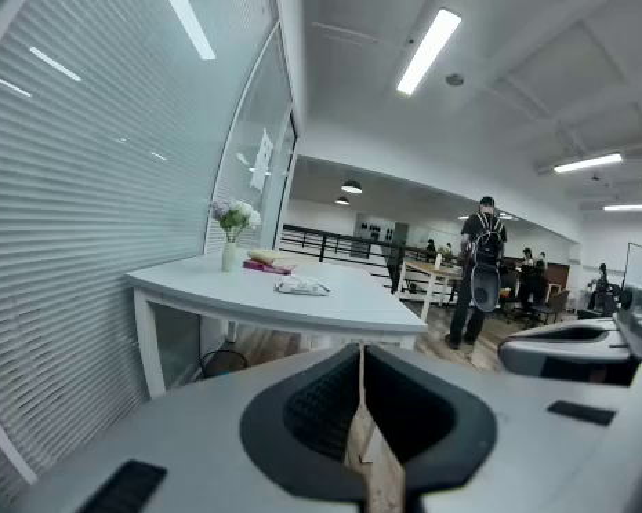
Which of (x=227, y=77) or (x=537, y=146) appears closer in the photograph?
(x=227, y=77)

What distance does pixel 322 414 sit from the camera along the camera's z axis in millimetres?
74

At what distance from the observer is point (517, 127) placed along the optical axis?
2374mm

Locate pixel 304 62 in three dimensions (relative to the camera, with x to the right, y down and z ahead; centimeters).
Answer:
(-28.7, -221.4, 186.9)

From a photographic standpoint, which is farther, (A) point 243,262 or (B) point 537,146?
(B) point 537,146

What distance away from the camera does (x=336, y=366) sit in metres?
0.088

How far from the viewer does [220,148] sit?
1.041 meters

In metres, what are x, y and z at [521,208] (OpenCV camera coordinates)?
(4.259, -0.994, 3.159)

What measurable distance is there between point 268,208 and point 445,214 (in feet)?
13.558

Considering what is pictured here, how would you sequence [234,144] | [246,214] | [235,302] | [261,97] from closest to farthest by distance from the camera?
[235,302]
[246,214]
[234,144]
[261,97]

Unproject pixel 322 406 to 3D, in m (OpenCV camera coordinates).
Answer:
(-0.001, 0.060, 0.074)

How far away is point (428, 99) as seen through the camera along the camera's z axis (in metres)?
2.658

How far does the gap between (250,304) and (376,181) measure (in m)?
4.444

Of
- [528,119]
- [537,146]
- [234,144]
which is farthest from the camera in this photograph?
[537,146]

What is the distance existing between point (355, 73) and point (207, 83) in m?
2.909

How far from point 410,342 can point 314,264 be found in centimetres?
91.5

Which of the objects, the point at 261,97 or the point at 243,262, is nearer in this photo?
the point at 243,262

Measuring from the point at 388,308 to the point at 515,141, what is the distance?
15.820 ft

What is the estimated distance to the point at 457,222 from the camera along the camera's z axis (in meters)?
4.433

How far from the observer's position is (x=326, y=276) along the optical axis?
3.742 ft

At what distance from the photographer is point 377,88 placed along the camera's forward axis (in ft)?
9.026

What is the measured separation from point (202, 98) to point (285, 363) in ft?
3.681

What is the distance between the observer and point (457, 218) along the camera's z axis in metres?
4.415
